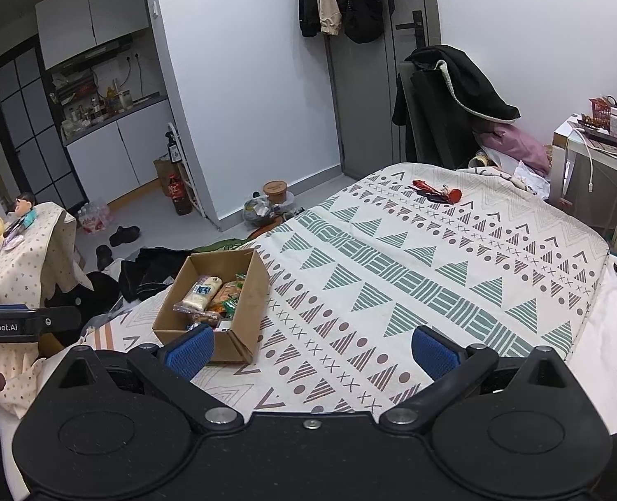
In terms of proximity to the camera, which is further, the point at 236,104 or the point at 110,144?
the point at 110,144

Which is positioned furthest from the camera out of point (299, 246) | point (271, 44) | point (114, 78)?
point (114, 78)

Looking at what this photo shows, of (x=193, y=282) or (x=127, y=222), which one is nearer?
(x=193, y=282)

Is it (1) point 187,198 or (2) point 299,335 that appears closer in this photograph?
(2) point 299,335

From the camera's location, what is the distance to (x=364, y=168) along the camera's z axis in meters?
1.919

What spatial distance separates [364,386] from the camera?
40.7 cm

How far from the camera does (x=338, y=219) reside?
2.566ft

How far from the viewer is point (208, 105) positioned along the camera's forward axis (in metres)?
1.373

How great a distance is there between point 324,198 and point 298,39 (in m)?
0.987

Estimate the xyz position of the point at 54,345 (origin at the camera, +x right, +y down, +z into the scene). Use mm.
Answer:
(-792, 295, 679)

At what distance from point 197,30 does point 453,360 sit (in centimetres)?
162.7

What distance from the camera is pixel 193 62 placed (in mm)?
1215

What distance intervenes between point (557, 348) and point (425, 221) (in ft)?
1.419

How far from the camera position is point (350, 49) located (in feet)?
4.802

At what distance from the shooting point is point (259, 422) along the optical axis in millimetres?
55

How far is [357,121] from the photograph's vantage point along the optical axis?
174.4 cm

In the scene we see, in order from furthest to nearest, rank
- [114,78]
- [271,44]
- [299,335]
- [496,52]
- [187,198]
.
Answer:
[114,78], [187,198], [271,44], [496,52], [299,335]

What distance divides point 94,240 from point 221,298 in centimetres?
204.9

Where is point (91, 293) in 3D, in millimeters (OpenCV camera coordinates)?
(-1063, 211, 1223)

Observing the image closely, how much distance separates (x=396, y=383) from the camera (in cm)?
39.7

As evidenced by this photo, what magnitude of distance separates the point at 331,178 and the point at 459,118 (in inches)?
46.94

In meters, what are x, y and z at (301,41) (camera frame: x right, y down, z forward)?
(-0.041, -1.197, 1.471)

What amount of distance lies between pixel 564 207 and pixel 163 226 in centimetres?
216.5
